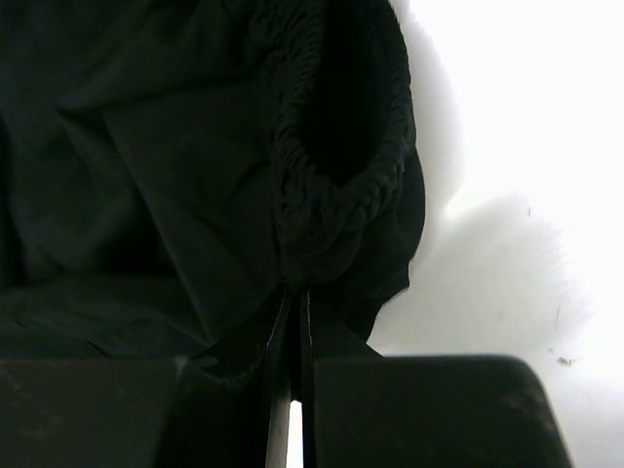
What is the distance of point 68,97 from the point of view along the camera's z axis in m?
0.193

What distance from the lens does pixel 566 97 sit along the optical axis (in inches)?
5.14

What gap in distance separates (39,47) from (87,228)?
97 mm

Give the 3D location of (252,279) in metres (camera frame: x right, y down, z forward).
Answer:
(-0.027, 0.019, 0.167)

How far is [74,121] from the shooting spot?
19.5cm

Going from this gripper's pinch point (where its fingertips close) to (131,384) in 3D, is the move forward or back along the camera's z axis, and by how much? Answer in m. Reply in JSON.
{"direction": "back", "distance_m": 0.118}

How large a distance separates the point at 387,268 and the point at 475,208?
4.4cm

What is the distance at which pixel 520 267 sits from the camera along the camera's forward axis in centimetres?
15.6

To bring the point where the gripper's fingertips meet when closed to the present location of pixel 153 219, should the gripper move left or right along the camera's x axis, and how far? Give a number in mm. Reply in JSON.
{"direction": "left", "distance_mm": 74}

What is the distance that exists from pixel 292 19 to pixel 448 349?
16.0cm

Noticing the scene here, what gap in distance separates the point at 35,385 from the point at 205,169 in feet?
0.491

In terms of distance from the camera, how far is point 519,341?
0.166 m

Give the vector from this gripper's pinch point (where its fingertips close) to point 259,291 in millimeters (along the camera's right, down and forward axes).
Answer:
(-19, 5, 16)

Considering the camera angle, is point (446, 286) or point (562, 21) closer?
point (562, 21)

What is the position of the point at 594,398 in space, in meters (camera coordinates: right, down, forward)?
(0.116, 0.068, 0.157)

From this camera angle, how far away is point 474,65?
141mm

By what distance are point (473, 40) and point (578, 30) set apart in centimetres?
3.2

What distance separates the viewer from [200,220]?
0.568 ft

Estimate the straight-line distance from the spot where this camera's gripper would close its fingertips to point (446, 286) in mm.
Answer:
69

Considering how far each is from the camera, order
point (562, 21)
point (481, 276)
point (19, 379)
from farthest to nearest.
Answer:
point (481, 276)
point (562, 21)
point (19, 379)

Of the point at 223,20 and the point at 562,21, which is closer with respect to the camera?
the point at 562,21

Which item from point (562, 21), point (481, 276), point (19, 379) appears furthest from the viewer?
point (481, 276)

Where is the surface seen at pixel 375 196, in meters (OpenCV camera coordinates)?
(0.020, -0.013, 0.128)

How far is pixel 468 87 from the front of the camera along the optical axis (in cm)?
14.4

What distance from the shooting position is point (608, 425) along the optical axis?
0.515 feet

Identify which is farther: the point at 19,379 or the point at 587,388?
the point at 587,388

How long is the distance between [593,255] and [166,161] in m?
0.180
